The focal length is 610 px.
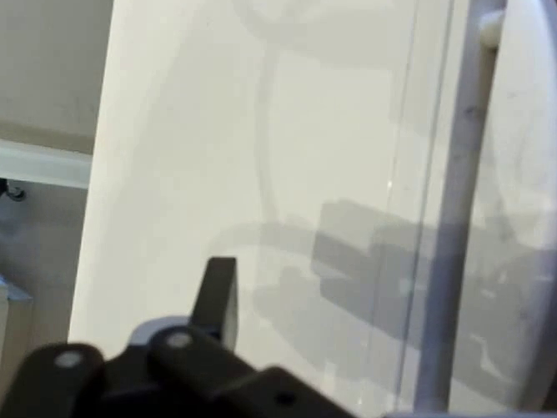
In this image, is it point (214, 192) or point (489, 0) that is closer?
point (489, 0)

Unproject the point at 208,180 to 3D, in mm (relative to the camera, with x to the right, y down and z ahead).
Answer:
(-28, -11, 242)

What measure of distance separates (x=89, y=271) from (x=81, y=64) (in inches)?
50.67

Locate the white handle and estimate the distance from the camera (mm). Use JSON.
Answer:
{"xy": [530, 168], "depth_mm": 149}

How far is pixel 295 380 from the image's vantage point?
0.10 metres

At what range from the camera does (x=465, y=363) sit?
15.5 centimetres

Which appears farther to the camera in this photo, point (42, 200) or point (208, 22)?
point (42, 200)

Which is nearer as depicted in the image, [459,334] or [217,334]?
[217,334]

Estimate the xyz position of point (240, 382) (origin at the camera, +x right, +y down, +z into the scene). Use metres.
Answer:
(-0.006, 0.027, 0.095)

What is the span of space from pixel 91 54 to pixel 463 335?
4.866ft

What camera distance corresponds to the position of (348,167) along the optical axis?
189mm

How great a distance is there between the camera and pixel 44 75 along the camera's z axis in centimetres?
144.0

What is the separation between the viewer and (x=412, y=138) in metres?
0.17

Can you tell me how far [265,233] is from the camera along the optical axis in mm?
213

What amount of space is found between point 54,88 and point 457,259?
144.7 cm

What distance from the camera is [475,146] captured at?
169 millimetres

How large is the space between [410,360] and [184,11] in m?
0.18

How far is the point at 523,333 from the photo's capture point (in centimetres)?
14.5
